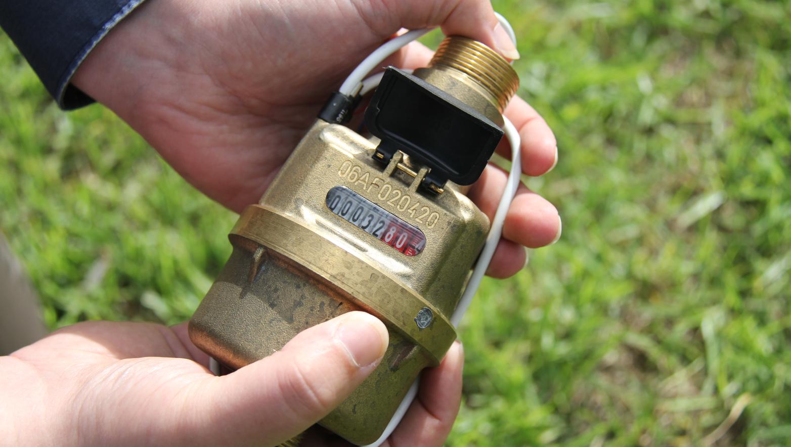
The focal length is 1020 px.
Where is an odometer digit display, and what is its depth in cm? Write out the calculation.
Position in the image: (375, 221)
Edges: (327, 192), (422, 249)
Apparent size = √((422 - 327)² + (249 - 192)²) = 111 px
True size ≈ 3.7 cm
Distance = focal length · true size / apparent size = 1020 · 3.7 / 111 = 34.0 cm
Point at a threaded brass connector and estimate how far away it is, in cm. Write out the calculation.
Position in the image: (479, 66)
Edges: (441, 43), (516, 90)
Apparent size = √((516 - 441)² + (90 - 43)²) = 89 px
True size ≈ 3.3 cm
Distance = focal length · true size / apparent size = 1020 · 3.3 / 89 = 37.8 cm
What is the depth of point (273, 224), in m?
0.342
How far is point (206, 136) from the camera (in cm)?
43.8
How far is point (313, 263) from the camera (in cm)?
33.2
